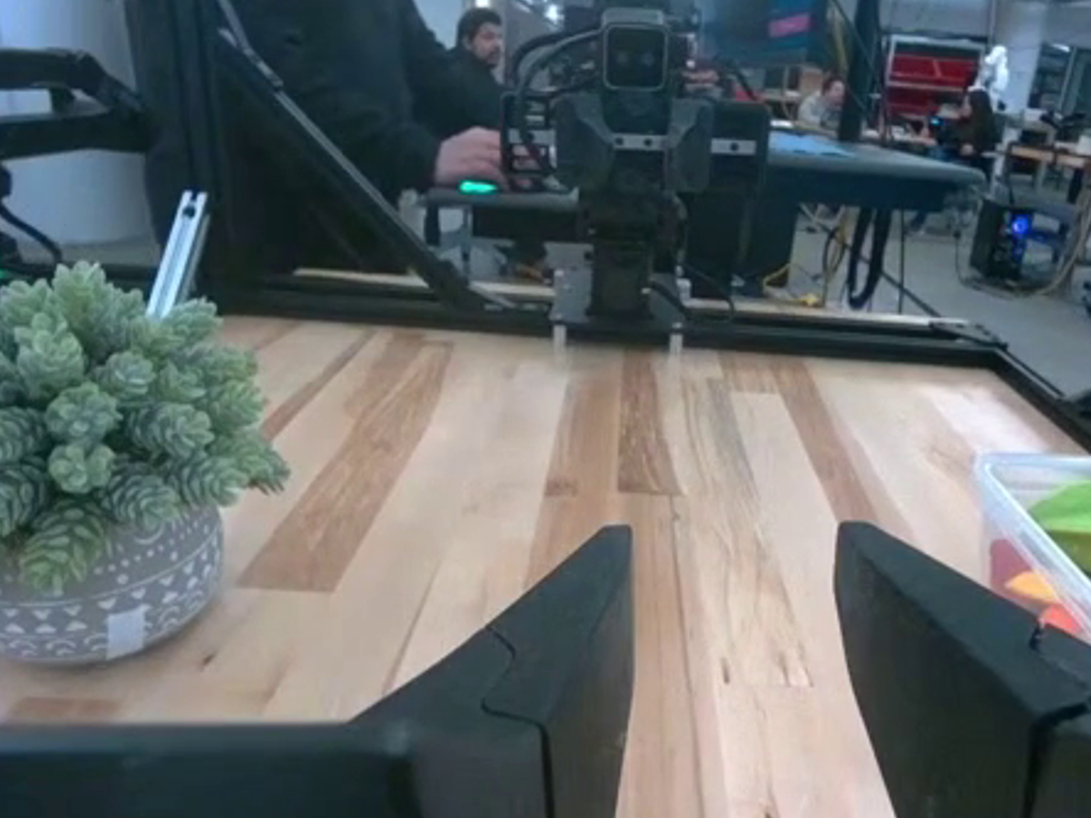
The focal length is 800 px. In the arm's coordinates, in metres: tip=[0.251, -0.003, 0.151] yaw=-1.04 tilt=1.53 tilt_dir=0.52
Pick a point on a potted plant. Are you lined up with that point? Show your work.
Potted plant: pixel (70, 447)
Where the gripper would land if it went straight down: below the image
Error right in the image ≈ -0.198 m
Error up in the image ≈ 0.145 m
Image right, in the arm's axes = (cos(yaw), sin(yaw)) = (cos(-1.04), sin(-1.04)) = (0.506, -0.862)
Image up, in the arm's axes = (-sin(yaw), cos(yaw)) = (0.862, 0.506)
Move = error right * image right + error up * image up = -0.198 * (0.506, -0.862) + 0.145 * (0.862, 0.506) = (0.025, 0.244) m
Target = tip + move = (0.251, -0.003) + (0.025, 0.244) = (0.276, 0.241) m
Length of the move = sqrt(0.025^2 + 0.244^2) = 0.245 m
Lined up (within 0.02 m)? 0.245 >= 0.02, so no
